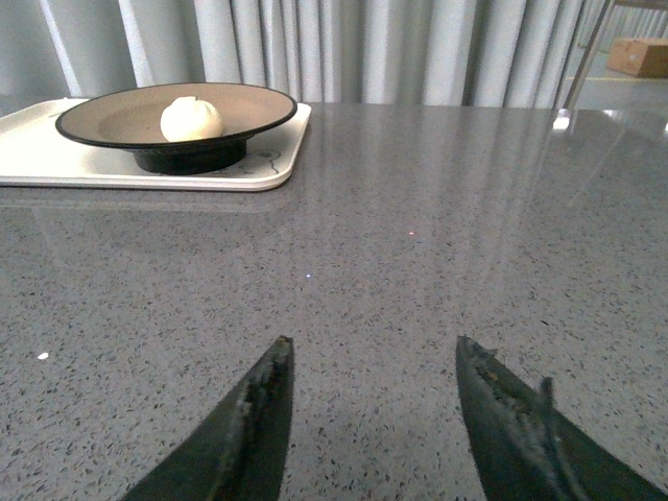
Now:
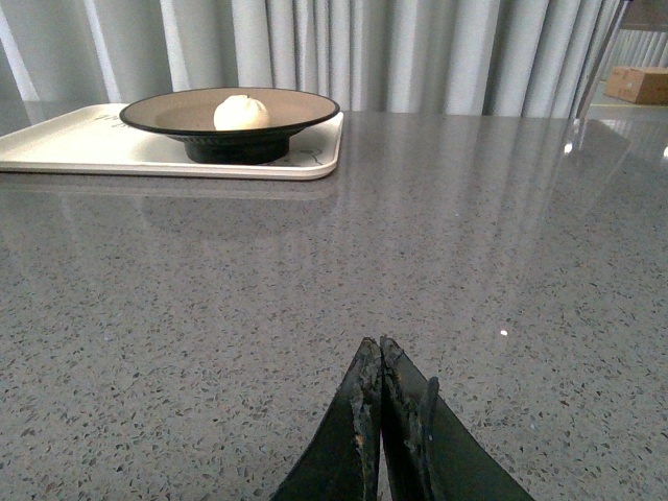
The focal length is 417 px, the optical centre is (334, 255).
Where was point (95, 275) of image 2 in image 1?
[1, 317]
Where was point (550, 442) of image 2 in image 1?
out of view
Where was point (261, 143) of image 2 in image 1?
[211, 150]
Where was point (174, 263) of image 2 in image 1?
[92, 300]
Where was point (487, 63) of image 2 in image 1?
[467, 50]
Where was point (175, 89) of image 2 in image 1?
[138, 81]
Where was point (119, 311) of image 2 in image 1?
[16, 366]
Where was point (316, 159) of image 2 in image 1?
[273, 164]
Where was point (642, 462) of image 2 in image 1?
out of view
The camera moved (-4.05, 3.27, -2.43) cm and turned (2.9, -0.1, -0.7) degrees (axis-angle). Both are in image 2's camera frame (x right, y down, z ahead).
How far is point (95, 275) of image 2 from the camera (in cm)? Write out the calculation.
Match in image 1: (1, 317)
Lens distortion: small
Without the rotation = (1, 317) rotated by (-2.9, 0.1, 0.7) degrees = (-2, 335)
Disparity in x = -2 - 95 = -97 px
Pixels from centre = -2 - 334 = -336 px
Depth = (focal length * move right - pixels from centre * move ahead) / disparity = (417 * (-4.05) - (-336) * (-2.43)) / (-97) = (-1688.85 - 816.48) / (-97) = -2505.33 / (-97) = 25.8 cm
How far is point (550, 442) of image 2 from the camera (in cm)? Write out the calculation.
Match in image 1: out of view, so can't triangulate
Depth ≈ 15.9 cm
